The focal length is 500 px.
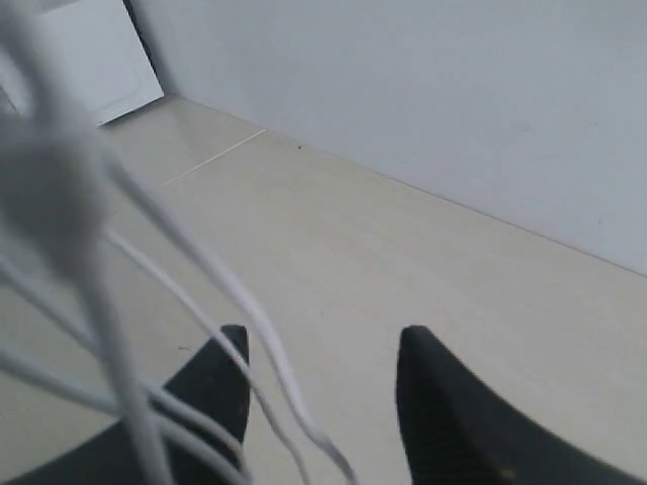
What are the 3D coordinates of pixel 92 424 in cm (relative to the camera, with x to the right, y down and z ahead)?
(-22.1, 19.4, 48.5)

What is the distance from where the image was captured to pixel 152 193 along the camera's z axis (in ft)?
2.753

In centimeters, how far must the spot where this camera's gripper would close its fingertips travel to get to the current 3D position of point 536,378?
36.3

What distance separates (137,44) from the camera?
1.137 m

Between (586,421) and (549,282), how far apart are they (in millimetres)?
150

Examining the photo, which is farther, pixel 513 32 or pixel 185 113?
pixel 185 113

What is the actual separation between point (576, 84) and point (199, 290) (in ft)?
1.489

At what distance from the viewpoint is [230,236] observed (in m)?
0.685

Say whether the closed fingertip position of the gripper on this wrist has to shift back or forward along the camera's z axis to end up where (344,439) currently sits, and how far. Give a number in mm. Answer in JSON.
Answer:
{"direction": "forward", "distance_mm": 295}

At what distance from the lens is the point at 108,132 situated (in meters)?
1.111

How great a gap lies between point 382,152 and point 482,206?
0.164 metres

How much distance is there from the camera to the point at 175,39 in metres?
1.051

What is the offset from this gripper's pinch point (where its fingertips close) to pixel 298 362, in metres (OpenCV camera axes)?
(-0.022, 0.104, 0.368)

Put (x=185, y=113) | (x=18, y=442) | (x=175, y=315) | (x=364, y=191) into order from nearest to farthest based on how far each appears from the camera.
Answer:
(x=18, y=442) < (x=175, y=315) < (x=364, y=191) < (x=185, y=113)

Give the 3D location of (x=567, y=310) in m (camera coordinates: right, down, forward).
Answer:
(0.228, 0.081, 0.466)

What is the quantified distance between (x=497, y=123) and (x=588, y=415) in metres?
0.284

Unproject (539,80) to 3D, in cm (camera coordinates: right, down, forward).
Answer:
(19.7, -13.0, 45.6)

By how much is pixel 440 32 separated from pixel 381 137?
18.8 centimetres

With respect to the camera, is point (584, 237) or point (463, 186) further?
point (463, 186)

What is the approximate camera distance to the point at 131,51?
1130mm

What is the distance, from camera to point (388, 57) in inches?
23.18

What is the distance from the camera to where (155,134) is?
1.043 m

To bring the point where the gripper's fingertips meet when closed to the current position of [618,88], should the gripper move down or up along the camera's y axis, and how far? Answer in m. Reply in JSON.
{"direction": "up", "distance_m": 0.141}

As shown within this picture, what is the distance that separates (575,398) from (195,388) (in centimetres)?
39.9

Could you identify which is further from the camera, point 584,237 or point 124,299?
point 124,299

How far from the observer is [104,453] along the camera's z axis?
67 millimetres

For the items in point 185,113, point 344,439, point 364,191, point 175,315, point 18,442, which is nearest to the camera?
point 344,439
